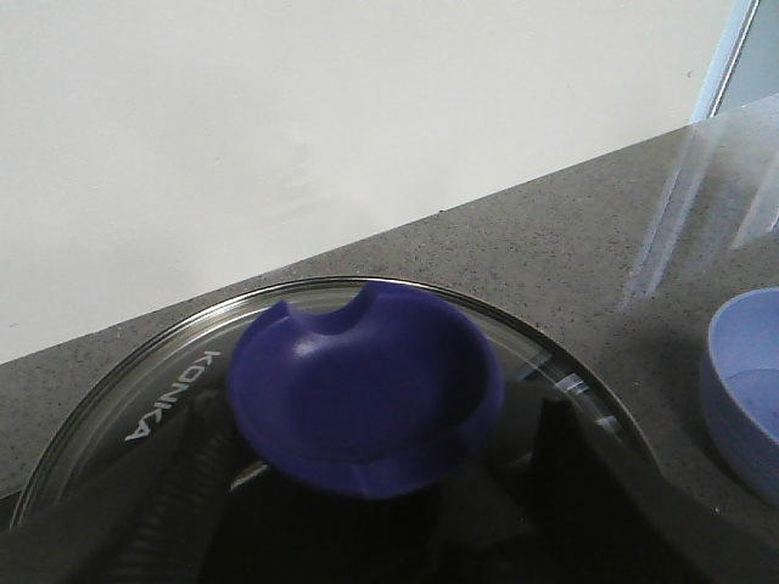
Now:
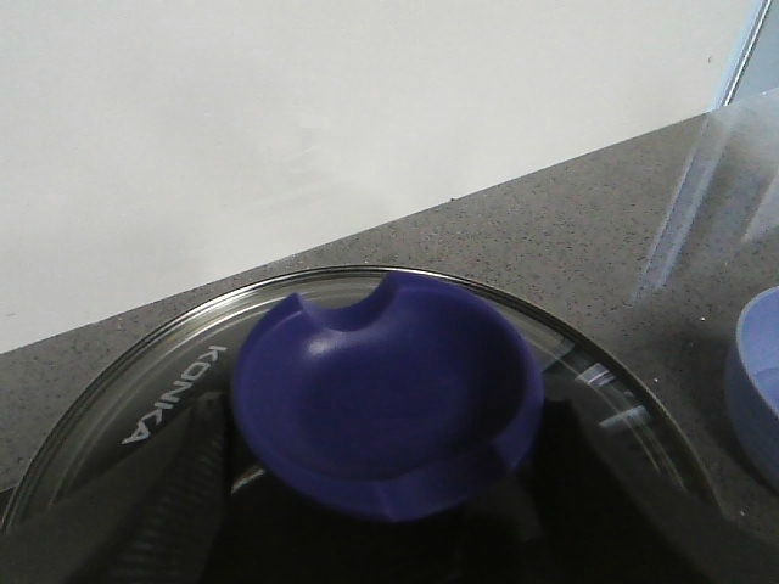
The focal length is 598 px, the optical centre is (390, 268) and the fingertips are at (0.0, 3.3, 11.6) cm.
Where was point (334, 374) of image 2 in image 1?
[318, 373]
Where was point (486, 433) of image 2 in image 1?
[451, 423]
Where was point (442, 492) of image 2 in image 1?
[413, 474]
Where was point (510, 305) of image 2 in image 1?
[485, 313]
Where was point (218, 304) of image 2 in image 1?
[212, 313]
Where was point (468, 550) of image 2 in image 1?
[446, 529]
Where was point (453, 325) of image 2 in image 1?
[426, 329]
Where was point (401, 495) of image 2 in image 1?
[375, 476]
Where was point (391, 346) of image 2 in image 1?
[370, 348]
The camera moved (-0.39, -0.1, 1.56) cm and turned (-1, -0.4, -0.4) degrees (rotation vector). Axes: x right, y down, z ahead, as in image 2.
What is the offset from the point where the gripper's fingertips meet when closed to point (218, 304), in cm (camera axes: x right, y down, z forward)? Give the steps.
Same point in image 1: (212, 313)
Lens distortion: small
Without the rotation = (212, 313) rotated by (1, 0.4, 0.4) degrees = (216, 301)
Shift in y = 301 - 304 = -3 px, too small to triangulate
Depth by eye ≈ 19.6 cm
Right of the camera = (x - centre x) * depth / focal length = (218 - 390) * 19.6 / 598 = -5.6 cm
Down from the camera = (y - centre y) * depth / focal length = (304 - 268) * 19.6 / 598 = 1.2 cm
From the fingertips = (right, down, depth) - fingertips = (-5.6, 1.2, 19.6) - (0.0, 3.3, 11.6) = (-5.6, -2.1, 8.0) cm
Between the fingers? no
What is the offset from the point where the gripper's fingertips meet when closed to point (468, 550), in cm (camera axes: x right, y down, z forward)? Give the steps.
Same point in image 1: (446, 529)
Lens distortion: small
Without the rotation = (446, 529) rotated by (1, 0.4, 0.4) degrees = (448, 517)
Shift in y = 517 - 550 = -33 px
Pixels from centre = 517 - 268 = 249 px
Depth = (focal length * move down - pixels from centre * move ahead) / shift = (598 * (-0.1) - 249 * 1.56) / (-33) = (-59.8 - 388.44) / (-33) = -448.24 / (-33) = 13.6 cm
Right of the camera = (x - centre x) * depth / focal length = (468 - 390) * 13.6 / 598 = 1.8 cm
Down from the camera = (y - centre y) * depth / focal length = (550 - 268) * 13.6 / 598 = 6.4 cm
From the fingertips = (right, down, depth) - fingertips = (1.8, 6.4, 13.6) - (0.0, 3.3, 11.6) = (1.8, 3.1, 2.0) cm
Between the fingers? no
